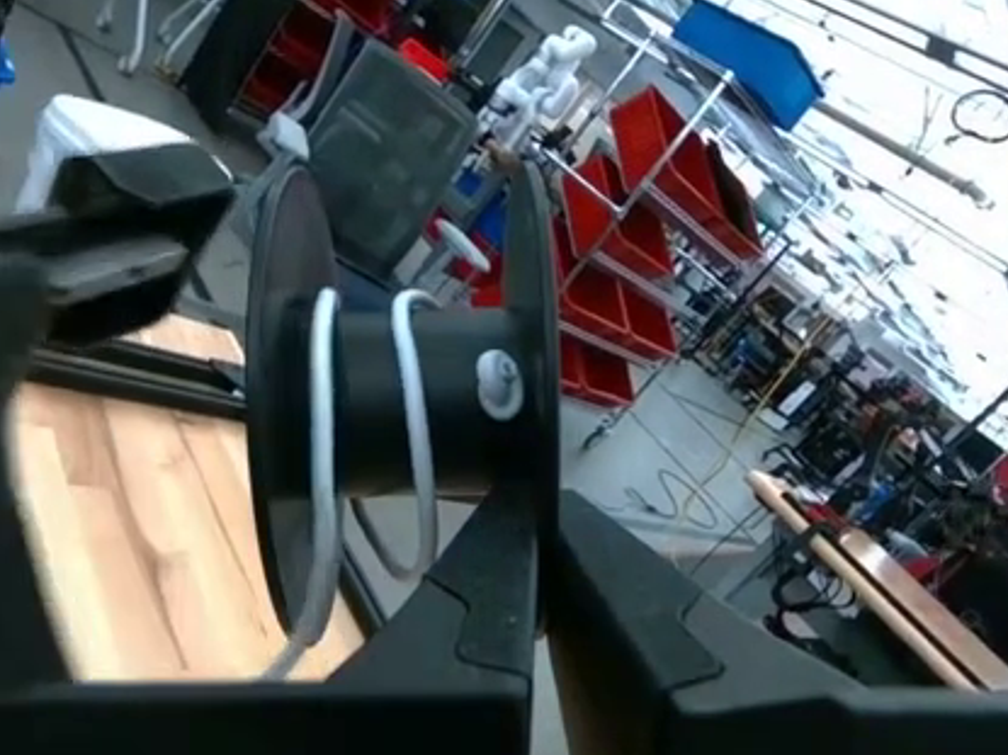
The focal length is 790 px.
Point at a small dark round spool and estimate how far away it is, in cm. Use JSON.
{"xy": [491, 452], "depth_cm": 11.9}
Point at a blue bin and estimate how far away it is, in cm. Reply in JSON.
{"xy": [766, 61], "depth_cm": 287.2}
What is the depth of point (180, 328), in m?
0.901
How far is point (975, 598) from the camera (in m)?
2.871
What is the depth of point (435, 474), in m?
0.121
